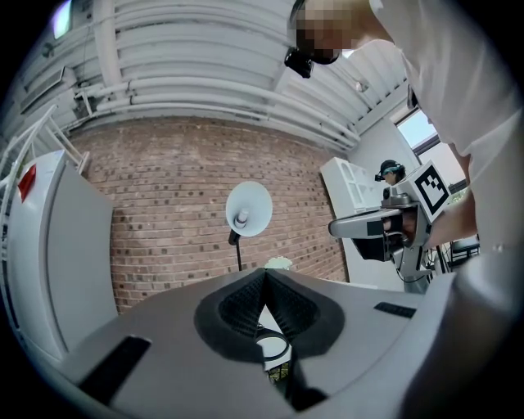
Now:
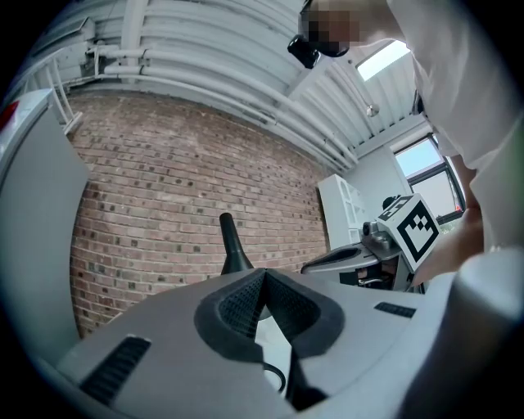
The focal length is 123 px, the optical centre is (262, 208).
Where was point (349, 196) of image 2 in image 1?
[352, 177]
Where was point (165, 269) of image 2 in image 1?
[193, 267]
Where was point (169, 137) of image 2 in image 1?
[174, 156]
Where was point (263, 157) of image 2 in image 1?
[261, 154]
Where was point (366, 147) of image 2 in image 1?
[366, 122]
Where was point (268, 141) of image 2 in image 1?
[265, 137]
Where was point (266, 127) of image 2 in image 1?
[260, 123]
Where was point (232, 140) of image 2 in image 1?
[230, 145]
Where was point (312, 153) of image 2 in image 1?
[311, 139]
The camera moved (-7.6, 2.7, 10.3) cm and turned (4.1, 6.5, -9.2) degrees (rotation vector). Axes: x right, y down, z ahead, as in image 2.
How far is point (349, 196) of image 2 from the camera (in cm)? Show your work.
Match in image 1: (352, 177)
Lens distortion: too large to triangulate
Estimated depth ~ 135.3 cm
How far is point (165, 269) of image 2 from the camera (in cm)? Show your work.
Match in image 1: (193, 267)
Lens distortion: too large to triangulate
Estimated depth ~ 53.2 cm
